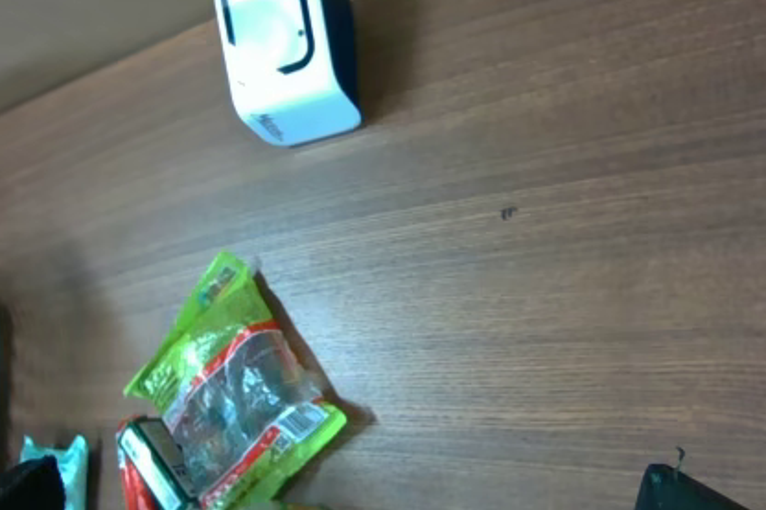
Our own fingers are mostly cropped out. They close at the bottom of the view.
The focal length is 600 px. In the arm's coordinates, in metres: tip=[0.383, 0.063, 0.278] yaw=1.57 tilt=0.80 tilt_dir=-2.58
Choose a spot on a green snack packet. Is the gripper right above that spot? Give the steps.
Green snack packet: at (249, 418)
Going straight down, the gripper lands at: (589, 431)
Offset right in the picture: about -0.220 m
Offset up in the picture: about 0.005 m
Picture right, in the arm's axes = (cos(yaw), sin(yaw)) = (cos(1.57), sin(1.57)) = (0.001, 1.000)
Picture up, in the arm's axes = (-sin(yaw), cos(yaw)) = (-1.000, 0.001)
Move = offset right * picture right + offset up * picture up = -0.220 * (0.001, 1.000) + 0.005 * (-1.000, 0.001) = (-0.005, -0.220) m
New position = tip + move = (0.383, 0.063) + (-0.005, -0.220) = (0.378, -0.157) m
Distance to move = sqrt((-0.005)^2 + (-0.220)^2) = 0.220 m
Lined up (within 0.02 m)? 0.220 >= 0.02, so no
